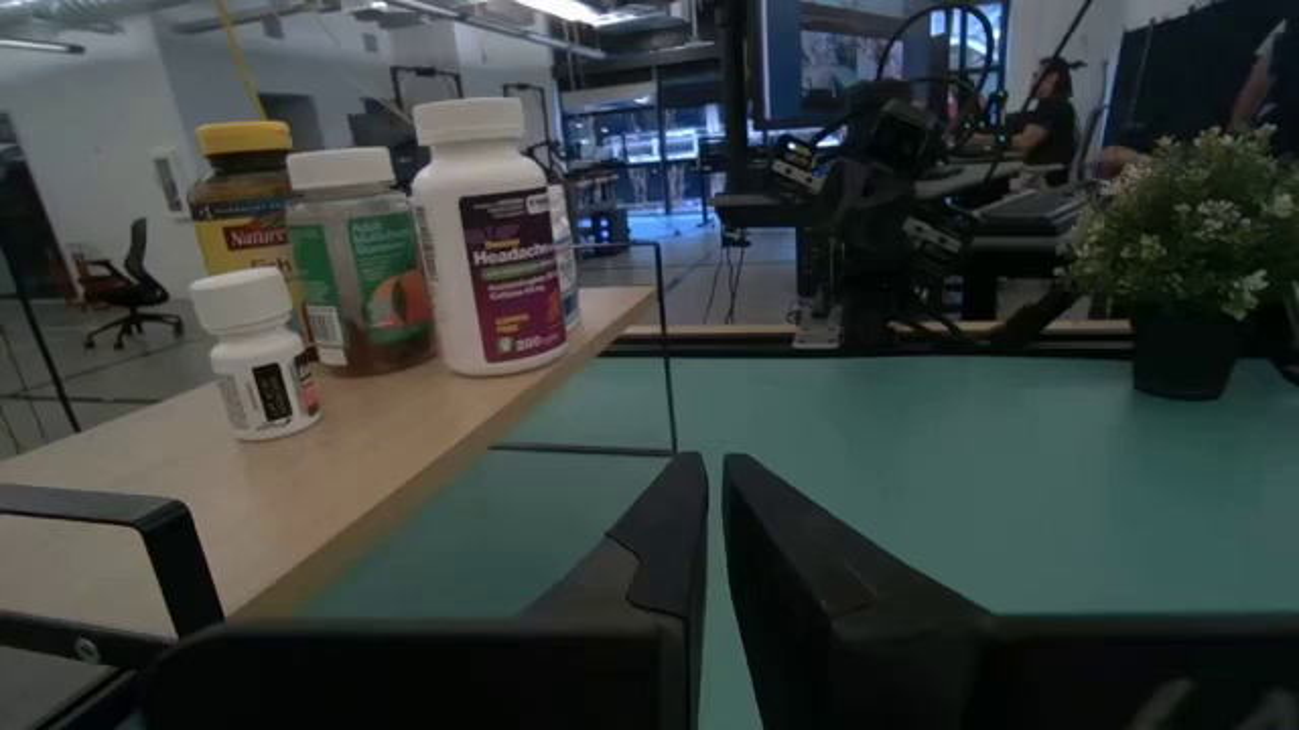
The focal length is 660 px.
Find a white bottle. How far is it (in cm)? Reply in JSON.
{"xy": [480, 195], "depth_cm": 29.5}
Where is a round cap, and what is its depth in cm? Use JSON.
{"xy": [461, 120], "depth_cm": 29.3}
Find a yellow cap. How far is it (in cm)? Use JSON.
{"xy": [228, 138], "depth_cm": 35.1}
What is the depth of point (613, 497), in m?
0.498
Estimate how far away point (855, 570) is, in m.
0.066
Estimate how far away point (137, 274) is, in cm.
465.5
